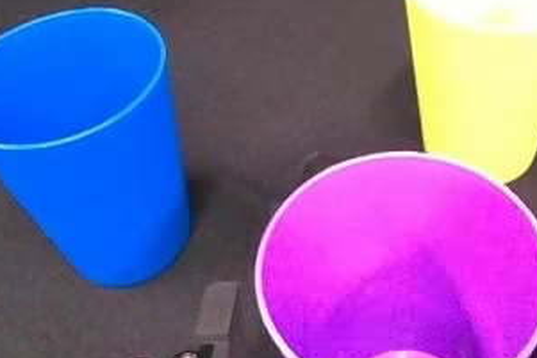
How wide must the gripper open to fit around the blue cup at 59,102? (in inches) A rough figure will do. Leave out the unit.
2
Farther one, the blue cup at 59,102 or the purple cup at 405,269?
blue cup
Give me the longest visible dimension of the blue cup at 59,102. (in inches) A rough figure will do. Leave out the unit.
4
